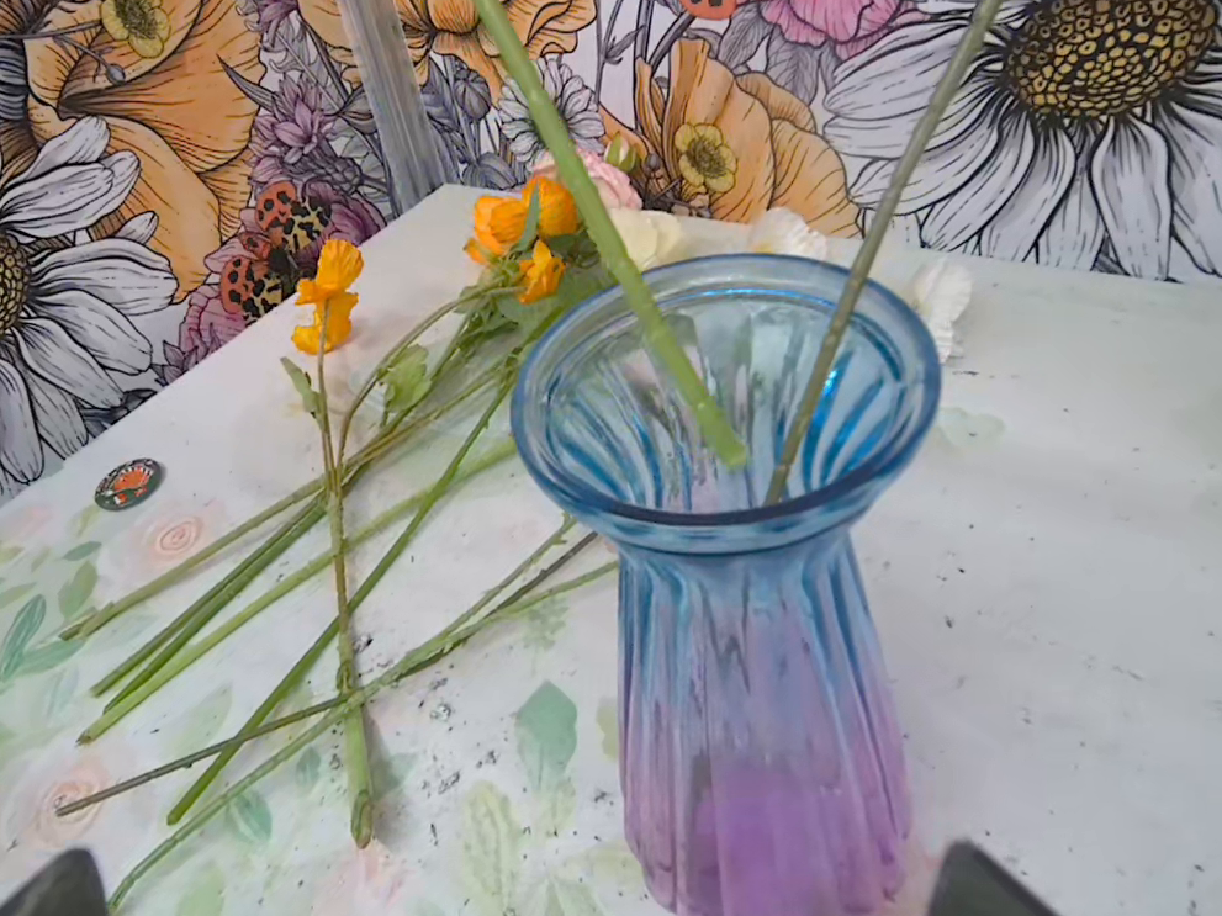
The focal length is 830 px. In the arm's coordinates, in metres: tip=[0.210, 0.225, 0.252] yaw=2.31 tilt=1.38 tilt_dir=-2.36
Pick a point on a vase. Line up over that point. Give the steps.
Vase: pixel (765, 773)
Going straight down, the gripper lands: below the picture
Offset right in the picture ≈ 0.044 m
Offset up in the picture ≈ 0.085 m
Picture right, in the arm's axes = (cos(yaw), sin(yaw)) = (cos(2.31), sin(2.31)) = (-0.674, 0.739)
Picture up, in the arm's axes = (-sin(yaw), cos(yaw)) = (-0.739, -0.674)
Move = offset right × picture right + offset up × picture up = 0.044 × (-0.674, 0.739) + 0.085 × (-0.739, -0.674) = (-0.092, -0.025) m
Goal = tip + move = (0.210, 0.225) + (-0.092, -0.025) = (0.118, 0.200) m
Distance to move = √((-0.092)² + (-0.025)²) = 0.095 m
Lined up before the move (within 0.02 m)? 0.095 ≥ 0.02, so no
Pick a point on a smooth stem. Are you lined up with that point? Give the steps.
Smooth stem: pixel (527, 564)
Going straight down, the gripper lands: below the picture
Offset right in the picture ≈ -0.048 m
Offset up in the picture ≈ 0.280 m
Picture right, in the arm's axes = (cos(yaw), sin(yaw)) = (cos(2.31), sin(2.31)) = (-0.674, 0.739)
Picture up, in the arm's axes = (-sin(yaw), cos(yaw)) = (-0.739, -0.674)
Move = offset right × picture right + offset up × picture up = -0.048 × (-0.674, 0.739) + 0.280 × (-0.739, -0.674) = (-0.175, -0.224) m
Goal = tip + move = (0.210, 0.225) + (-0.175, -0.224) = (0.035, 0.001) m
Distance to move = √((-0.175)² + (-0.224)²) = 0.284 m
Lined up (within 0.02 m)? 0.284 ≥ 0.02, so no
